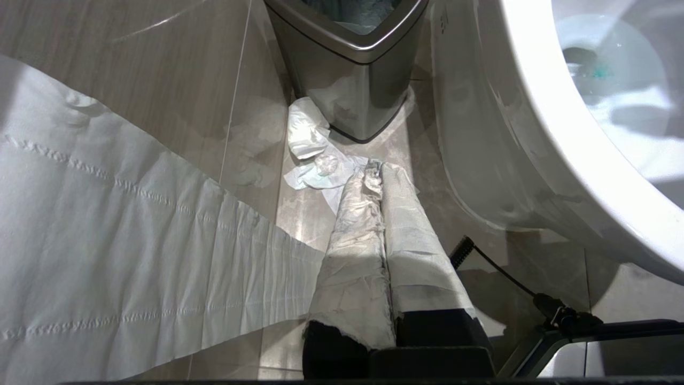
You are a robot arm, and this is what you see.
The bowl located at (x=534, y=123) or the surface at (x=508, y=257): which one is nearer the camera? the bowl located at (x=534, y=123)
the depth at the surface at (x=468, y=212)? 0.718 m
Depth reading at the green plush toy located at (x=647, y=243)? no green plush toy in this image
